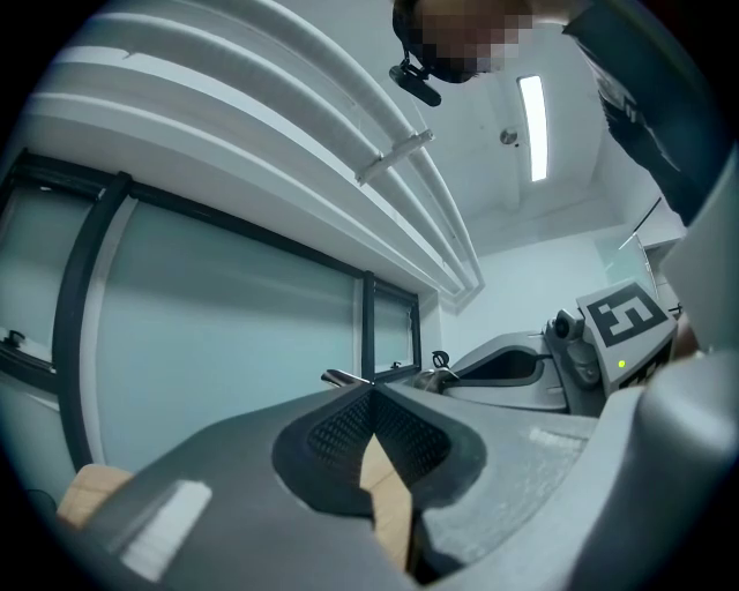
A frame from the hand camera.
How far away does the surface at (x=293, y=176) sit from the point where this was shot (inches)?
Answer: 28.1 inches
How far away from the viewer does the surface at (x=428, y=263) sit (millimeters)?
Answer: 1746 millimeters
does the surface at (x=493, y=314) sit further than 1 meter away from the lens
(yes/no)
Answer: yes
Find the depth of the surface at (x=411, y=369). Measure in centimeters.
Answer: 175.2 centimeters
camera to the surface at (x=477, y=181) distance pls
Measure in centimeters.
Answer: 200.2 centimeters
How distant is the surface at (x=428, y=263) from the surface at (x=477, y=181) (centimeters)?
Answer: 160.5 centimeters
